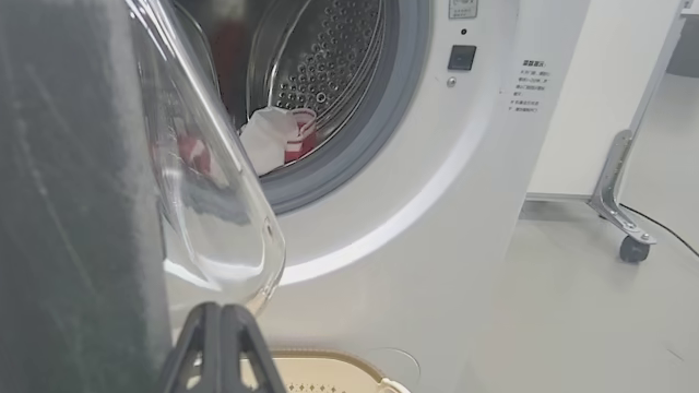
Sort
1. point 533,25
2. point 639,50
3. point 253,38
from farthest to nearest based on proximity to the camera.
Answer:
point 639,50
point 253,38
point 533,25

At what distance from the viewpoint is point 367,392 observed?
1.898ft

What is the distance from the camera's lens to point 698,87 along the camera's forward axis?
10.469ft

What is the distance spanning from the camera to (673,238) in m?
1.409

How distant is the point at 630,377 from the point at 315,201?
0.639 metres

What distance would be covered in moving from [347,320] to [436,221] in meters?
0.142

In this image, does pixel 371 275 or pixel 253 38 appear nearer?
pixel 371 275

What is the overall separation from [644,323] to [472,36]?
30.05 inches

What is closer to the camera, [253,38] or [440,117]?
[440,117]

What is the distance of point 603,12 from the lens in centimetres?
116.2

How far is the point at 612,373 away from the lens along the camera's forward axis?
89.6 centimetres

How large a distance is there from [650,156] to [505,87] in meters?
1.650

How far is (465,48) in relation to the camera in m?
0.512

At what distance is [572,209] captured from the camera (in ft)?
4.885

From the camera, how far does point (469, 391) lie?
79.3cm

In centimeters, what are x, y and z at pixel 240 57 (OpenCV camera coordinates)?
(-16.0, -20.6, 80.1)

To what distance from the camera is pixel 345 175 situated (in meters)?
0.530

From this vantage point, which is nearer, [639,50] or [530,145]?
[530,145]

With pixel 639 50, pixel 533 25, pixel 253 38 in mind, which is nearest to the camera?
pixel 533 25

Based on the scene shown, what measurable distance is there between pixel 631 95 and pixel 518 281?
0.459 metres

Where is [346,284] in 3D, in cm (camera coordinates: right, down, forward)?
(-0.2, 9.3, 57.0)

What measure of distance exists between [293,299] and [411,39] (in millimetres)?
273

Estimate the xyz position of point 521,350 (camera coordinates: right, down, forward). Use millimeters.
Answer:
(267, 248, 904)
